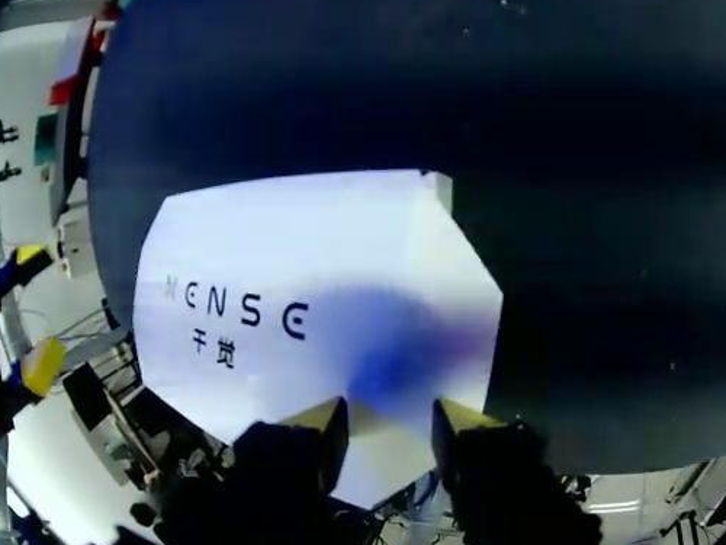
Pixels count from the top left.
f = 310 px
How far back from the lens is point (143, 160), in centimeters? 27.8
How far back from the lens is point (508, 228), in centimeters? 13.3
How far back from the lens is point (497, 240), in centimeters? 13.7
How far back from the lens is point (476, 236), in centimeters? 14.1
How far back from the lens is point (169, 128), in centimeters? 23.9
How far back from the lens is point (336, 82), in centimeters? 15.3
